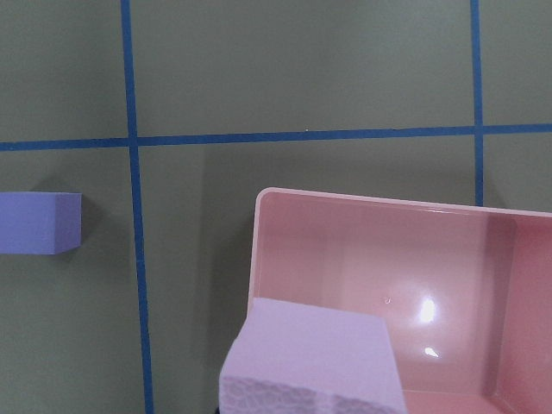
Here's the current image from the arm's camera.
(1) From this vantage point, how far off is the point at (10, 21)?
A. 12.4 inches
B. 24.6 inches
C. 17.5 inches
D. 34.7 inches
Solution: C
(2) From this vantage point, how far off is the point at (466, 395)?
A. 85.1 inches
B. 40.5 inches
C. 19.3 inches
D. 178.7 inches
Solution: C
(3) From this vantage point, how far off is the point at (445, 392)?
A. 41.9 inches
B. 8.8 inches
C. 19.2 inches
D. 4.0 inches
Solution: C
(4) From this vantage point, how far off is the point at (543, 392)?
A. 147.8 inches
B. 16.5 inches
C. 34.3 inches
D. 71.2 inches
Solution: B
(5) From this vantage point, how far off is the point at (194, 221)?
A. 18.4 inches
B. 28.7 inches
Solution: A
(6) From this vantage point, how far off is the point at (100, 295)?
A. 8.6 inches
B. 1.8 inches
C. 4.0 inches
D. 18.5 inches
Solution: D
